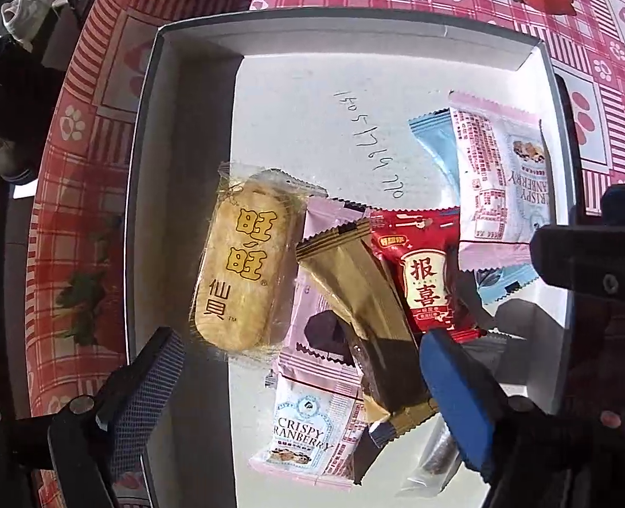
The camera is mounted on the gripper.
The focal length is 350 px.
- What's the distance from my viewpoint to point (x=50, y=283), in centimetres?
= 13.7
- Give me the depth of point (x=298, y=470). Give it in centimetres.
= 16.4
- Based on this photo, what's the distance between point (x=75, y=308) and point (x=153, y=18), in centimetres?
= 17.7
